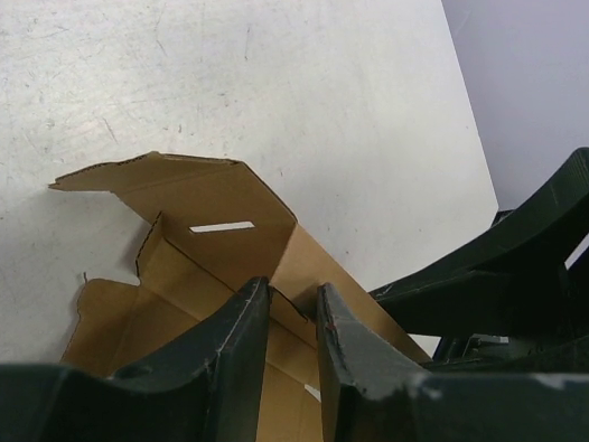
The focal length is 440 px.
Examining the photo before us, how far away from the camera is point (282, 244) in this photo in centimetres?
15.8

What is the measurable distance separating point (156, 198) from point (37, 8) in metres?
0.085

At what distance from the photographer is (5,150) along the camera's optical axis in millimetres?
155

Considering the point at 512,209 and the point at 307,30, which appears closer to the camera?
the point at 307,30

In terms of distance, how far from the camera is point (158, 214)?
0.595ft

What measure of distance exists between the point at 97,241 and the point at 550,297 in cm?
18.4

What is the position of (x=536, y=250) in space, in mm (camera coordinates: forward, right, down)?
(159, 90, 11)

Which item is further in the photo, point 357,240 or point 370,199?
point 370,199

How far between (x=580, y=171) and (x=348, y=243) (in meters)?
0.179

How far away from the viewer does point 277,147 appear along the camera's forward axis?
0.266m

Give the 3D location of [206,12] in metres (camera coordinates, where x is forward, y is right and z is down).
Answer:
(0.237, -0.046, -0.110)

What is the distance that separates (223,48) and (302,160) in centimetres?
8.1

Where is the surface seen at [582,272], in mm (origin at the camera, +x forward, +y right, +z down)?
(158, 107, 19)

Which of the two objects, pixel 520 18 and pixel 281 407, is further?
pixel 520 18

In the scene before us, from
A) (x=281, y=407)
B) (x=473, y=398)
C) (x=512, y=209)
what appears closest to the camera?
(x=473, y=398)

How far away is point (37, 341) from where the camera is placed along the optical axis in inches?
6.03

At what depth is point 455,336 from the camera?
205mm

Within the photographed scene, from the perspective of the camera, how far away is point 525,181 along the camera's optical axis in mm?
629

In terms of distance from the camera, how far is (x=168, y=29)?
21.6 centimetres

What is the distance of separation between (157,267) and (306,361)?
120 millimetres

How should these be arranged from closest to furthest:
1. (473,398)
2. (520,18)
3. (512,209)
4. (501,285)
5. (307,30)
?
(473,398) < (501,285) < (307,30) < (520,18) < (512,209)

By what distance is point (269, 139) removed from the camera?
262 mm

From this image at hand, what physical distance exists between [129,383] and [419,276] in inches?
5.83
